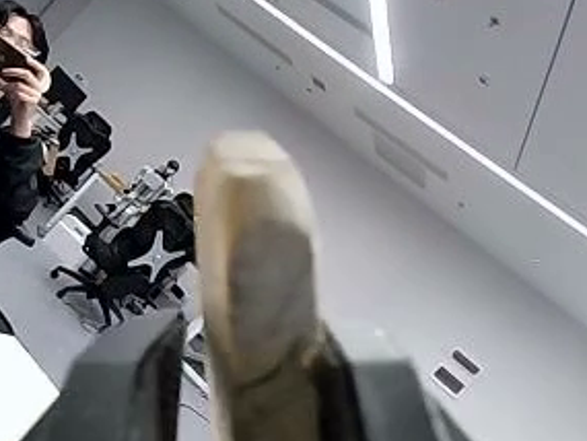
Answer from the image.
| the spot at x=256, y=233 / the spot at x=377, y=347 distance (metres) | 0.023 |
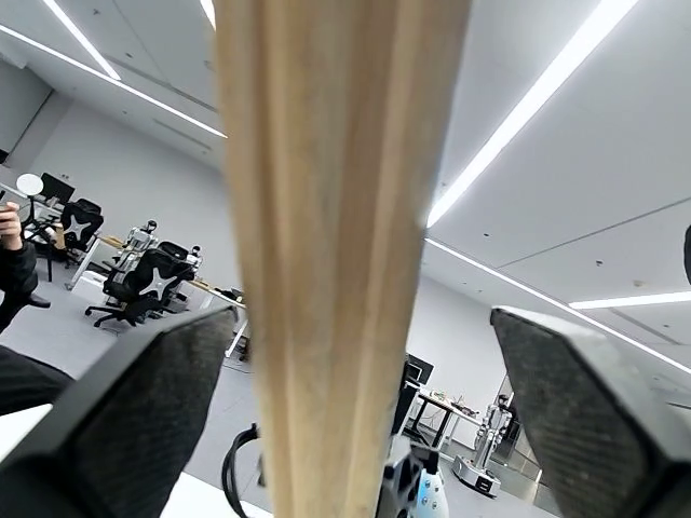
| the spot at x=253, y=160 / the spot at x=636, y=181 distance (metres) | 2.315 |
